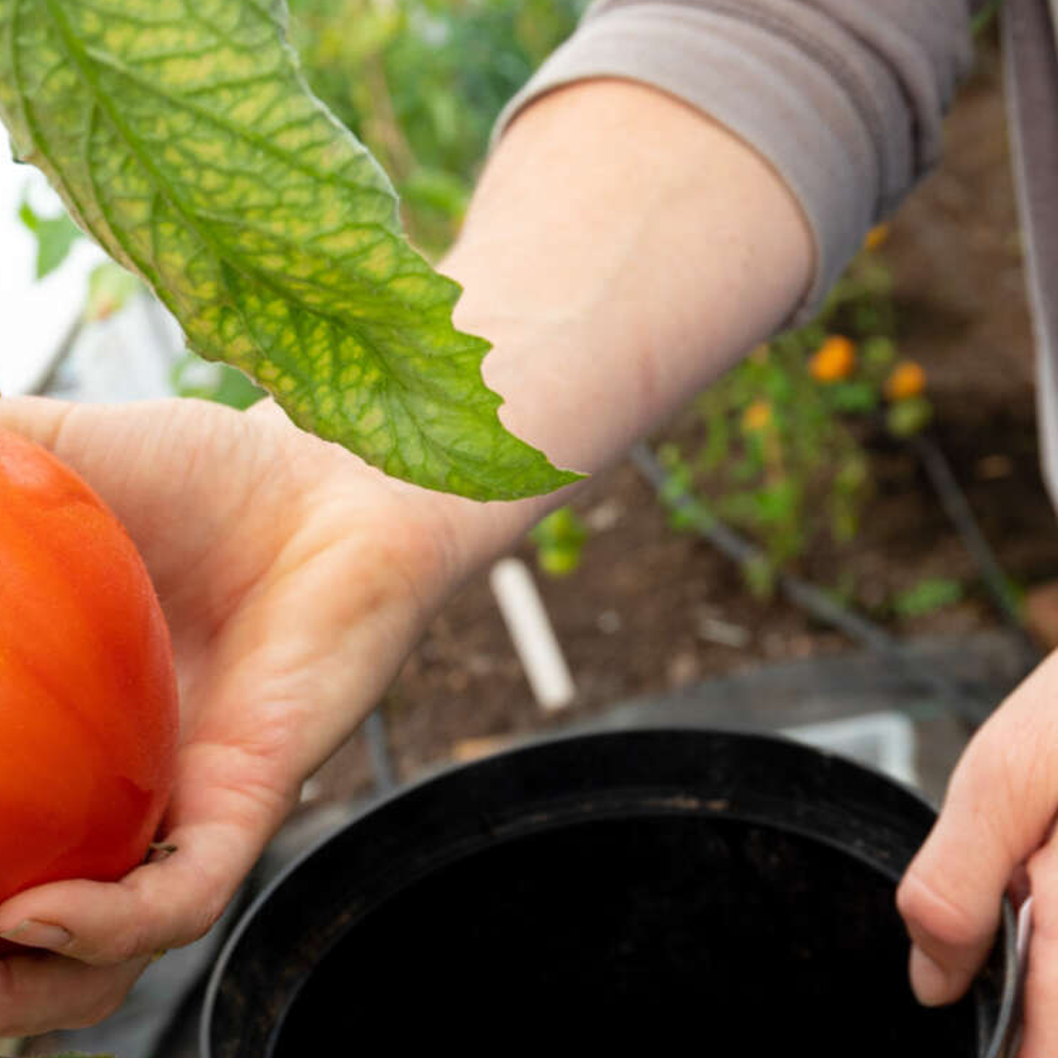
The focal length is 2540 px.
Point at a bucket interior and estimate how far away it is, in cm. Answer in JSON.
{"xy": [629, 1043], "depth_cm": 66.1}
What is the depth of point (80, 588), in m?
0.487
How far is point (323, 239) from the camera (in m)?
0.386
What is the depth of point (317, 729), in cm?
60.7
